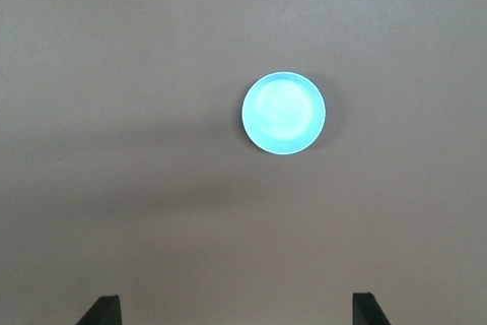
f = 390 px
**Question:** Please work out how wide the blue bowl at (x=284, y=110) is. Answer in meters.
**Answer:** I'd say 0.124m.

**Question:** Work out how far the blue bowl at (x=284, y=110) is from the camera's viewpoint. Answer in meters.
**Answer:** I'd say 0.602m.

